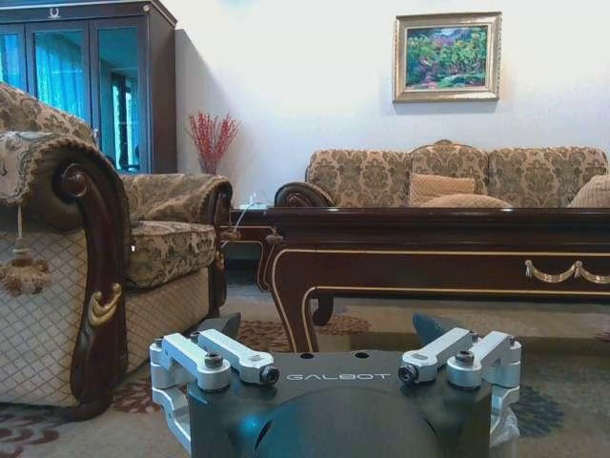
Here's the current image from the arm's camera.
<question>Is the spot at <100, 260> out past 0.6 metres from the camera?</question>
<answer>Yes</answer>
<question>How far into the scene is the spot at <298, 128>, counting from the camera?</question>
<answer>Around 3.11 metres</answer>
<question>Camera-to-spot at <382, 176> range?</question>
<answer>Around 2.74 metres</answer>
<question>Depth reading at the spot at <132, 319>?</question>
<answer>Around 1.08 metres</answer>
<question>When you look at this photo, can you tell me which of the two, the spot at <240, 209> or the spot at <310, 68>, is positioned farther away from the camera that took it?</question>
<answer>The spot at <310, 68></answer>
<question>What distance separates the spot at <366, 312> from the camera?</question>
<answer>Around 1.89 metres</answer>
